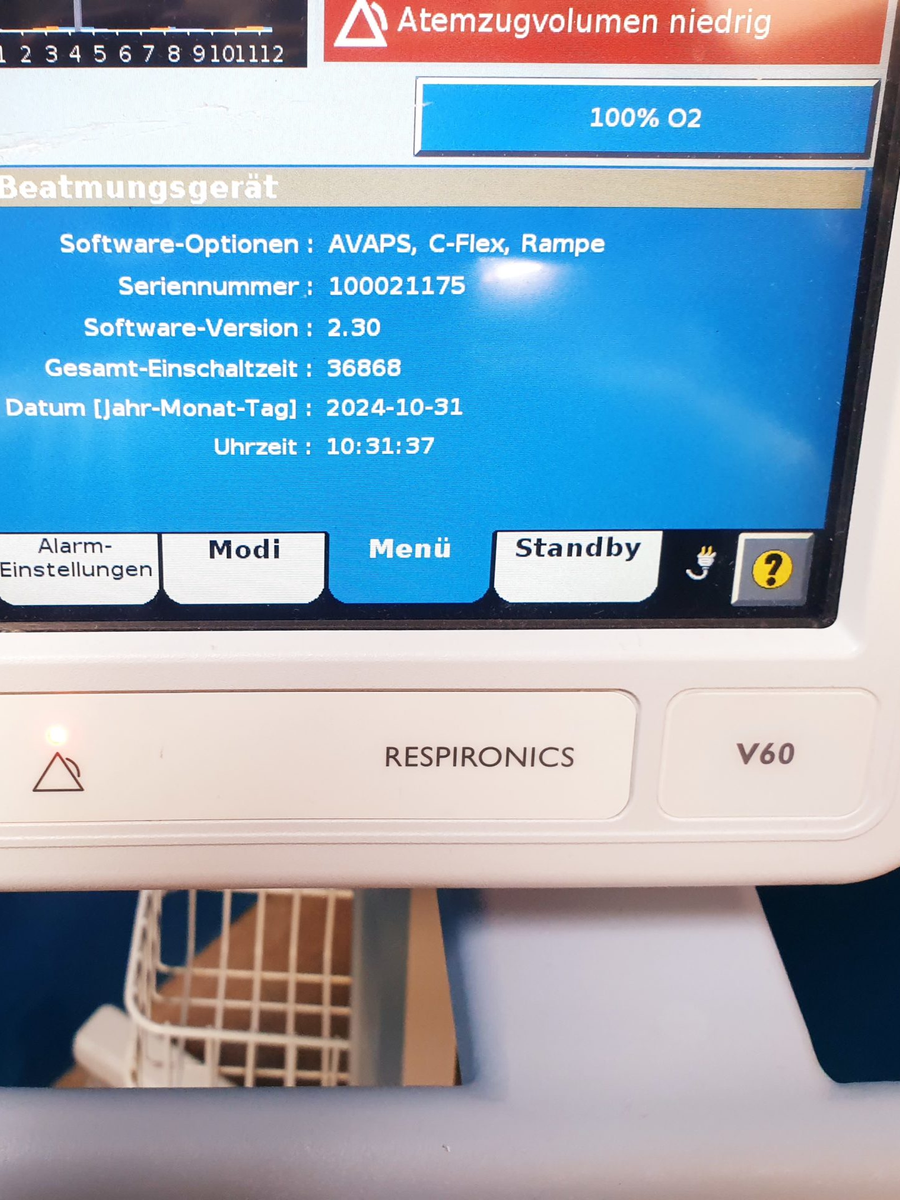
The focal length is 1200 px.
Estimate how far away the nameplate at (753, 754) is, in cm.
30.7
